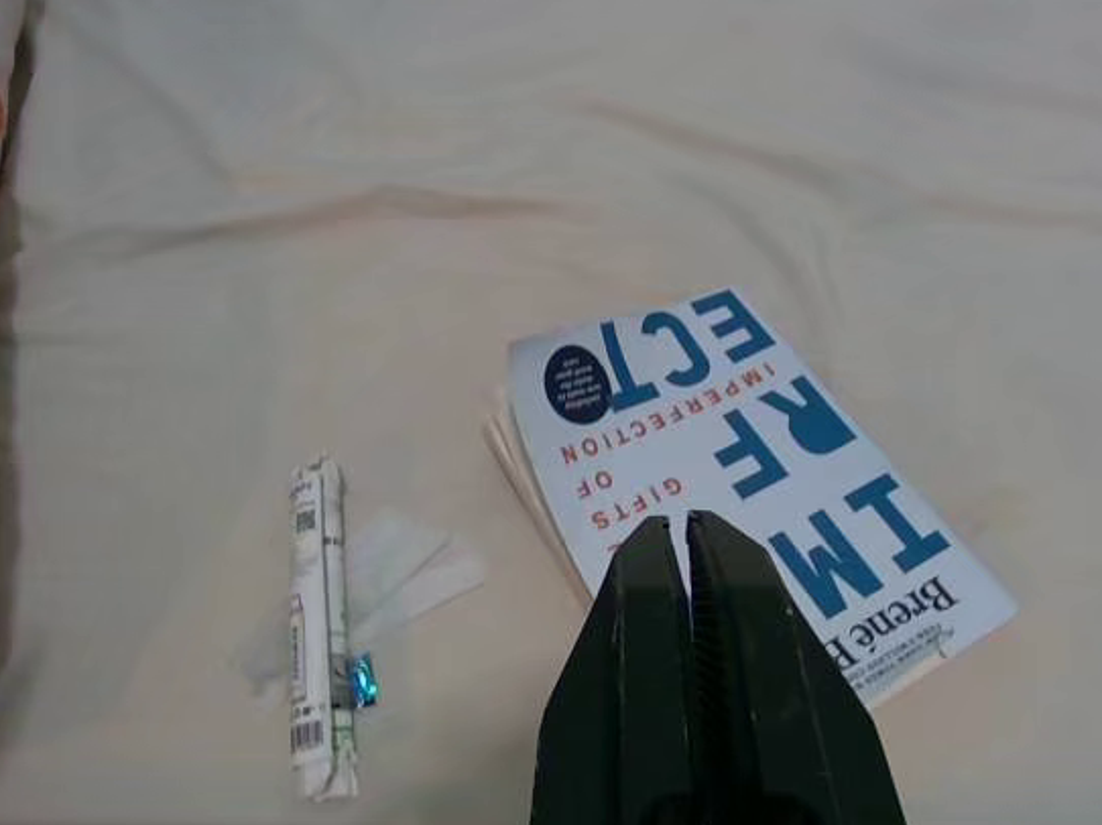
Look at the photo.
Before I do anything, I need to know how wide the tube is. Measure in centimeters. Roughly is fine. Digits only. 2
i need the depth for the tube
Measure in centimeters. Roughly is fine. Digits only. 34
length the tube please
Measure in centimeters. Roughly is fine. Digits only. 15
